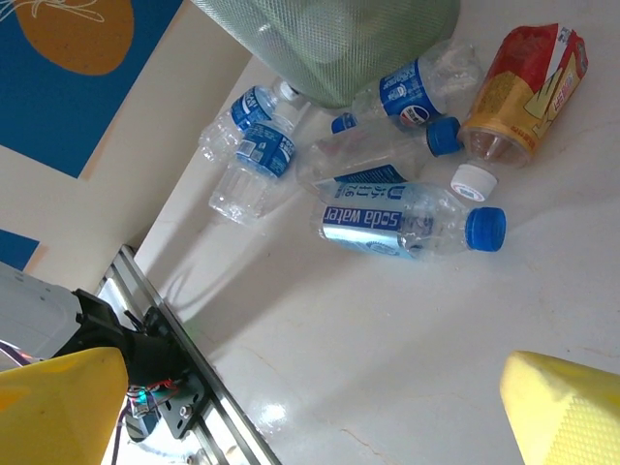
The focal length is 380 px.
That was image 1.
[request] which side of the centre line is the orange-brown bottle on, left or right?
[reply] Right.
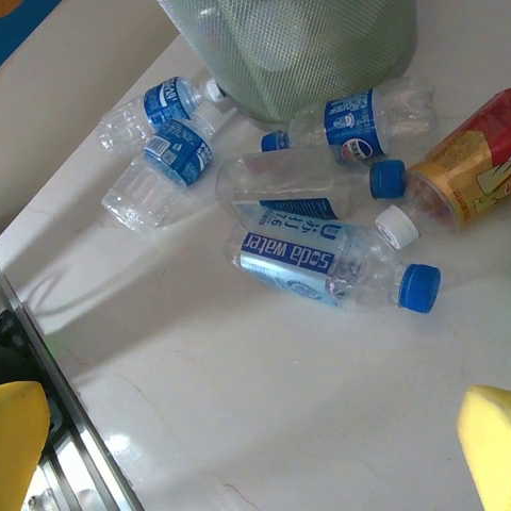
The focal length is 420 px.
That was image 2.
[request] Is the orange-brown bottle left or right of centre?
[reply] Right.
